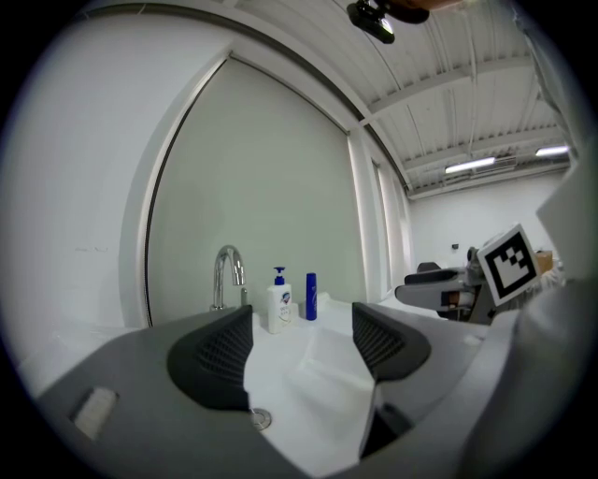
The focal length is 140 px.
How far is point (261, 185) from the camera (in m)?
0.66
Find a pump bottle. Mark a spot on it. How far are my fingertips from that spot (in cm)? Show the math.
Where the fingertips would meet: pixel (310, 303), depth ≈ 11.0 cm
Pump bottle: pixel (277, 304), depth ≈ 37.6 cm
Ahead = object depth - fingertip depth = 37.6 - 11.0 = 26.6 cm
Right of the fingertips ≈ -7.4 cm
Down from the fingertips ≈ 13.4 cm
Straight-line distance = sqrt(ahead^2 + right^2 + down^2) = sqrt(26.6^2 + (-7.4)^2 + 13.4^2) = 30.7 cm
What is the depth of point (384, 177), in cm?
210.8
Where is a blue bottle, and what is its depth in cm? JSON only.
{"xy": [309, 296], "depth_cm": 49.6}
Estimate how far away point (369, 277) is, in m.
1.25
